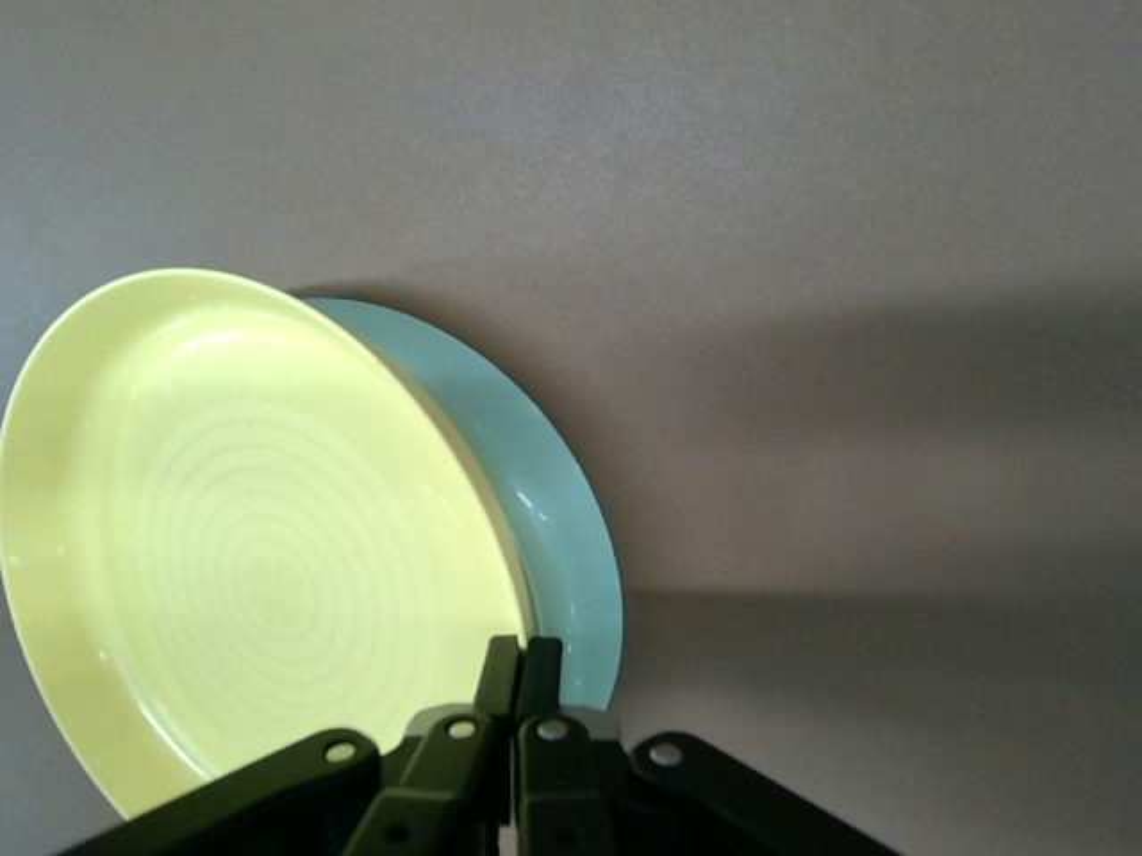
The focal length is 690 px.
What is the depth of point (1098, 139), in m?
0.136
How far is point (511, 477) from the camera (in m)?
0.183
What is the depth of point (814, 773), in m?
0.189
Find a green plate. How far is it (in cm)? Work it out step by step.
Location: (555, 518)
Edge pixels: (398, 312), (620, 660)
Apparent size = sqrt((620 - 398)**2 + (660 - 312)**2) = 413 px
Real size ~ 11.4 cm
Distance = focal length * real size / apparent size = 690 * 11.4 / 413 = 19.0 cm
